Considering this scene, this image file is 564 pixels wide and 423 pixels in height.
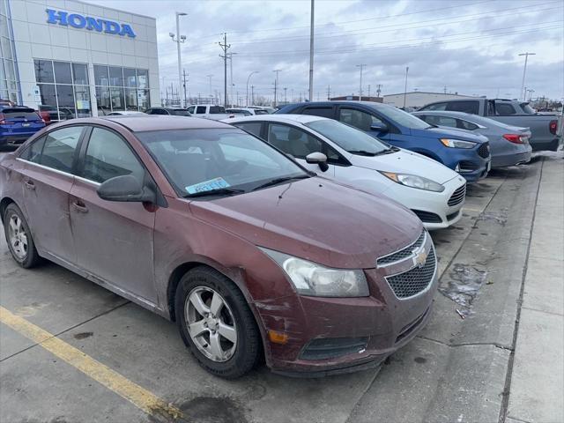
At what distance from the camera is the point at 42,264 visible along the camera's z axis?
14.8 ft

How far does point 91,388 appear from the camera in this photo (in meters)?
2.71

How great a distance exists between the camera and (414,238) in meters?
2.88

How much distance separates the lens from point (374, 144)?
6.05 meters

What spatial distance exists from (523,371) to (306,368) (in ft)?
4.74

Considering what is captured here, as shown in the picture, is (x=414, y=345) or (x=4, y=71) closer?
(x=414, y=345)

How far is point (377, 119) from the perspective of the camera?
741cm

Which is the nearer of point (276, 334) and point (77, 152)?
point (276, 334)

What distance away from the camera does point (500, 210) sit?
7.41 m

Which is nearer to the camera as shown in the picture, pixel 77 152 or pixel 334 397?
pixel 334 397

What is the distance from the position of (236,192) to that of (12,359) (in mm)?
1913

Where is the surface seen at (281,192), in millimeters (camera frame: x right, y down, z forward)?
(-3, -139, 3201)

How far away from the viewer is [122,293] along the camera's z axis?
131 inches

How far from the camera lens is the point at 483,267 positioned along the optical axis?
4.73 metres

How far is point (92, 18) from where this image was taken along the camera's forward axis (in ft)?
95.6

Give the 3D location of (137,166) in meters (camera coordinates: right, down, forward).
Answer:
(-1.06, -0.33, 3.21)

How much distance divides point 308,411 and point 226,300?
2.61ft

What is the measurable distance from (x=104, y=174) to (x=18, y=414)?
5.71ft

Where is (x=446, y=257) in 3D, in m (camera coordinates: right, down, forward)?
(1.88, 0.53, 4.99)

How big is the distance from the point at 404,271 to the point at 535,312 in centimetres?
160

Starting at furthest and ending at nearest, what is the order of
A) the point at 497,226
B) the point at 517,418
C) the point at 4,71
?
the point at 4,71 > the point at 497,226 > the point at 517,418

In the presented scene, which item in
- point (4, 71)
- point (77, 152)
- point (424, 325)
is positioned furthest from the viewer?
point (4, 71)

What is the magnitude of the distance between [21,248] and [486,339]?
4361 mm
